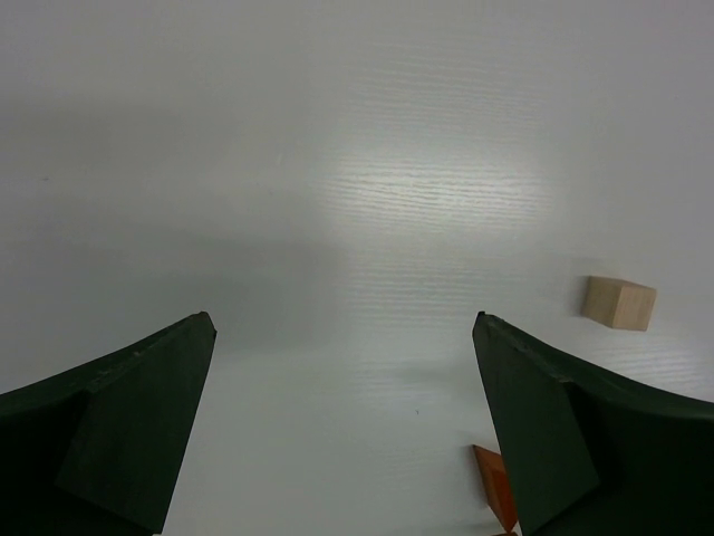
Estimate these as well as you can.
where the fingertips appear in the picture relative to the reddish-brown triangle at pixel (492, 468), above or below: above
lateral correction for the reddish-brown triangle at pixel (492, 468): 98 millimetres to the right
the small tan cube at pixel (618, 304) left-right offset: 176 millimetres to the right
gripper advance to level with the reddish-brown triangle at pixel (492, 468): 5 millimetres
